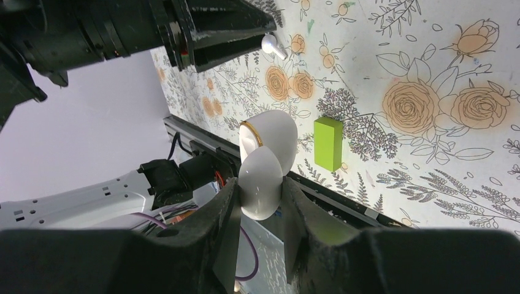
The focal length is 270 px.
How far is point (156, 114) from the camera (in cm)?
77.6
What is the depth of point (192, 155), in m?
0.662
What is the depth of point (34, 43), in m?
0.200
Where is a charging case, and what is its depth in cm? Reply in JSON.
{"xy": [265, 144], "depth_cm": 13.6}
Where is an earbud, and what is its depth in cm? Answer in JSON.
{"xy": [270, 45], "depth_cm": 27.1}
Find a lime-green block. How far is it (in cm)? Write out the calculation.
Pixel: (328, 143)
Edge pixels: (326, 169), (329, 117)
Size in pixels = sqrt((329 - 326)**2 + (169 - 117)**2) = 52 px
Real size ~ 5.2 cm
Depth = focal length * real size / size in pixels = 270 * 5.2 / 52 = 27.0 cm
